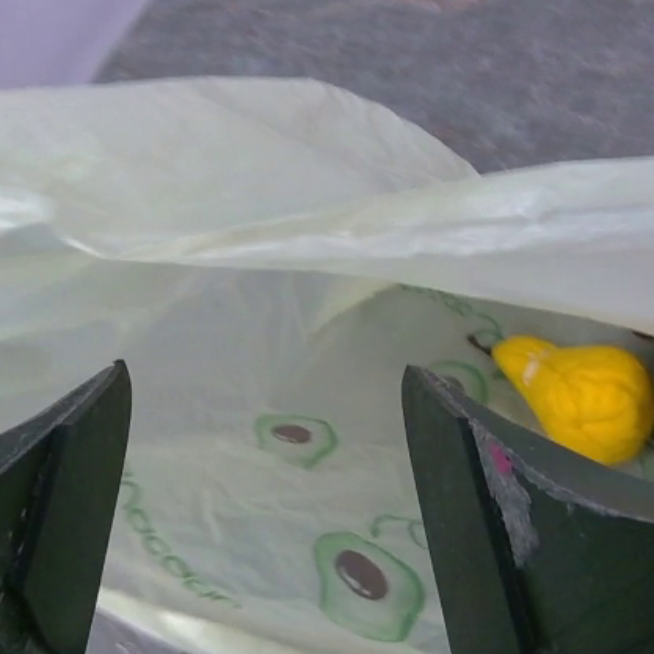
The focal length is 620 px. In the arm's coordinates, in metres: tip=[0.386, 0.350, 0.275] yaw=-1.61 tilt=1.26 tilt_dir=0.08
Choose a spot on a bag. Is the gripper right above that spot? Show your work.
Bag: at (268, 242)
Spot straight below the gripper: (428, 476)
Error right in the picture ≈ 0.006 m (as if seen from straight overhead; perspective puts the point's pixel left of the landing spot)
Error up in the picture ≈ 0.030 m
Picture right, in the arm's axes = (cos(yaw), sin(yaw)) = (cos(-1.61), sin(-1.61)) = (-0.039, -0.999)
Picture up, in the arm's axes = (-sin(yaw), cos(yaw)) = (0.999, -0.039)
Move = error right × picture right + error up × picture up = 0.006 × (-0.039, -0.999) + 0.030 × (0.999, -0.039) = (0.030, -0.007) m
Target = tip + move = (0.386, 0.350) + (0.030, -0.007) = (0.416, 0.343) m
Distance to move = √(0.030² + (-0.007)²) = 0.031 m
Lined up (within 0.02 m)? 0.031 ≥ 0.02, so no
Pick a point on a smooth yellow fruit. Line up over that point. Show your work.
Smooth yellow fruit: at (593, 397)
Spot straight below the gripper: (428, 476)
Error right in the picture ≈ 0.092 m
Error up in the picture ≈ 0.028 m
Picture right, in the arm's axes = (cos(yaw), sin(yaw)) = (cos(-1.61), sin(-1.61)) = (-0.039, -0.999)
Picture up, in the arm's axes = (-sin(yaw), cos(yaw)) = (0.999, -0.039)
Move = error right × picture right + error up × picture up = 0.092 × (-0.039, -0.999) + 0.028 × (0.999, -0.039) = (0.024, -0.093) m
Target = tip + move = (0.386, 0.350) + (0.024, -0.093) = (0.410, 0.257) m
Distance to move = √(0.024² + (-0.093)²) = 0.096 m
Lined up before moving (within 0.02 m)? 0.096 ≥ 0.02, so no
